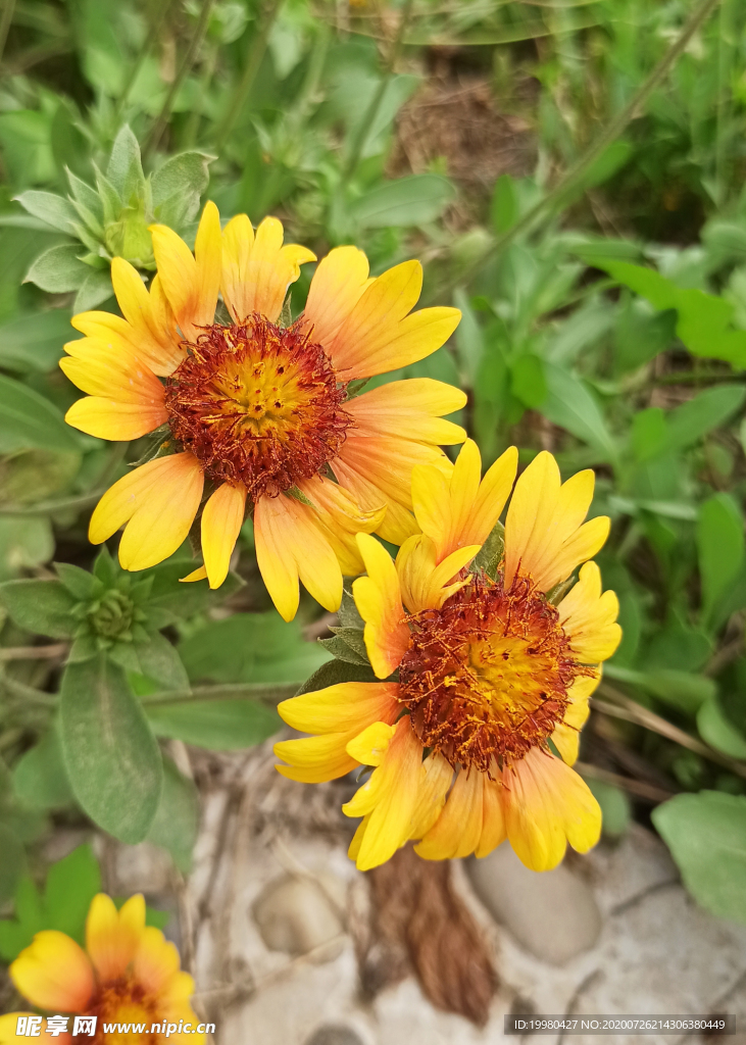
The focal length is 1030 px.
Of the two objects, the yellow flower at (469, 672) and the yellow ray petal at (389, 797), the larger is the yellow flower.
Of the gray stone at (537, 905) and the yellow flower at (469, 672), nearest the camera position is the yellow flower.
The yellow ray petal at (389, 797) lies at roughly 0.148 m from the camera.
